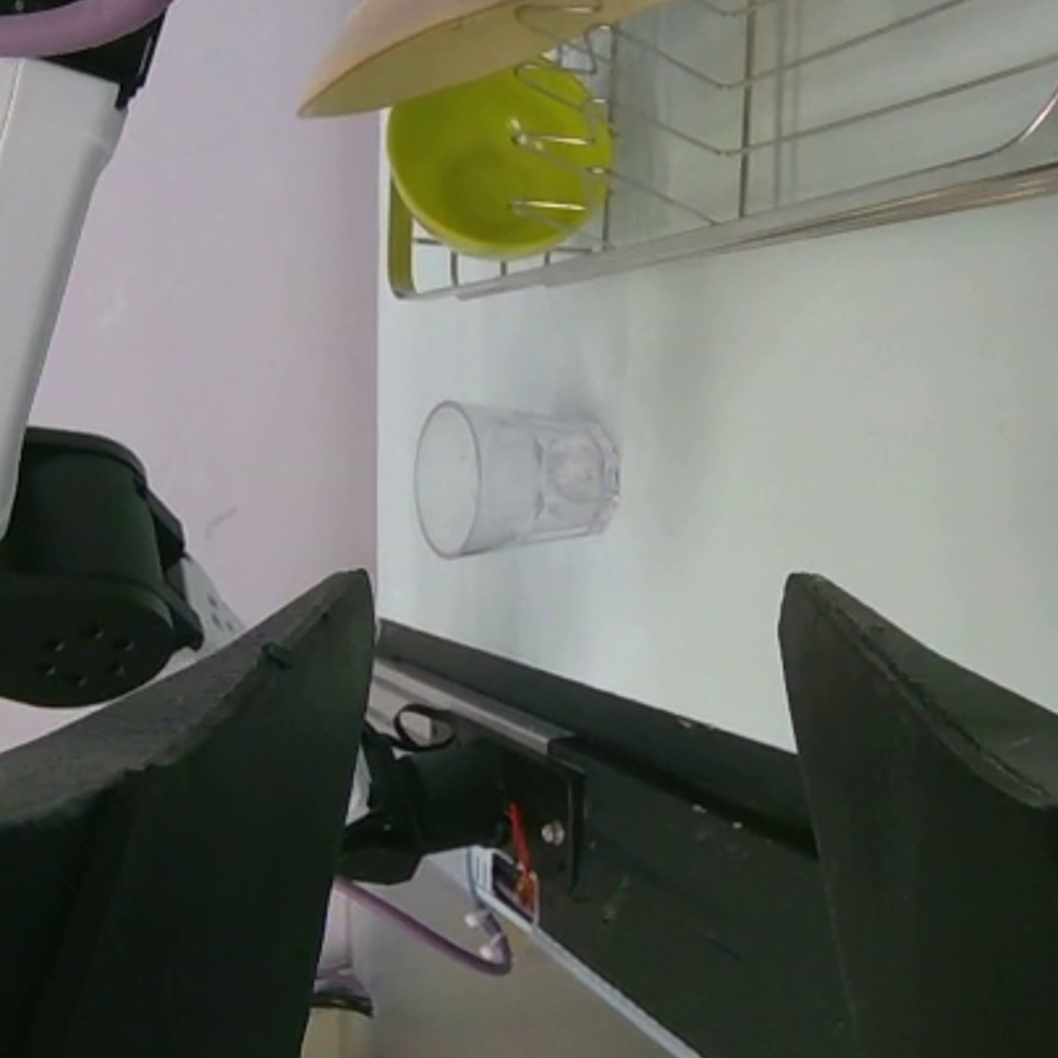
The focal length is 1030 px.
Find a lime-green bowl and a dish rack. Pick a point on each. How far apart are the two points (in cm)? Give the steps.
Lime-green bowl: pixel (501, 161), depth ≈ 52.5 cm
Dish rack: pixel (1006, 35), depth ≈ 34.8 cm
Offset in the image plane ≈ 18.8 cm
Depth offset = 52.5 - 34.8 = 17.7 cm
Total distance = √(offset in the image plane² + depth offset²) = √(18.8² + 17.7²) = 25.8 cm
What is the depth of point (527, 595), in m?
0.650
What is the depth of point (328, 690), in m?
0.120
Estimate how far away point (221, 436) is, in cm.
87.8
